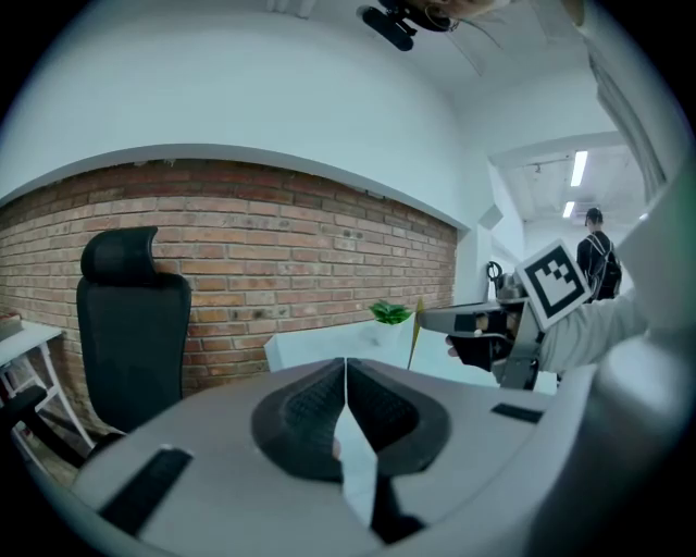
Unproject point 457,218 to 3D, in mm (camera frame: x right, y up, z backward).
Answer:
(802, 443, -1048)

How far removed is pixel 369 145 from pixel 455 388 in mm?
865

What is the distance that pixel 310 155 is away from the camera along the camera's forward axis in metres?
0.50

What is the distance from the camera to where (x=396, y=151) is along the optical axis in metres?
0.71

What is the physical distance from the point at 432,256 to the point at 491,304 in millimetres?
1091

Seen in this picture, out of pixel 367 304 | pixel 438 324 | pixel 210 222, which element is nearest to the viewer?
pixel 438 324

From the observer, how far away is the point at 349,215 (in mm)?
757

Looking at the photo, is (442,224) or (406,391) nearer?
(406,391)

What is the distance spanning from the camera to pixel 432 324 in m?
0.18

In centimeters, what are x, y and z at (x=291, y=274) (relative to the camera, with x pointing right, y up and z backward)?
(-22.9, 1.3, -64.0)

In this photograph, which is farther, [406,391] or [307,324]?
[307,324]

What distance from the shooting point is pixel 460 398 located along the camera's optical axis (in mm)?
52

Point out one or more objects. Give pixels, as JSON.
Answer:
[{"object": "spoon", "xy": [413, 332]}]

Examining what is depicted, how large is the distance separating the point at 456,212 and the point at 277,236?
47.12 inches

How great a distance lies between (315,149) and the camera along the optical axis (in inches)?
20.05

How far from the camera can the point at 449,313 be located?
164 millimetres

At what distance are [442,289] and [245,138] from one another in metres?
1.48

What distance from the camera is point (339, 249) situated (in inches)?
29.22
